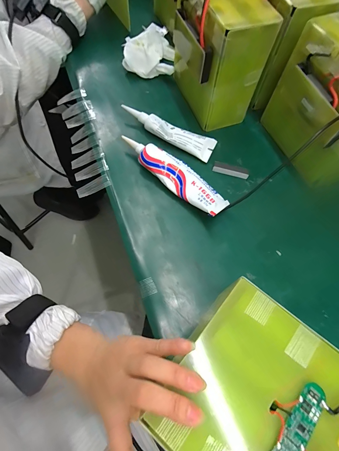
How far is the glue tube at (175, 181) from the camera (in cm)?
34.2
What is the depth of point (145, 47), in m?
0.429
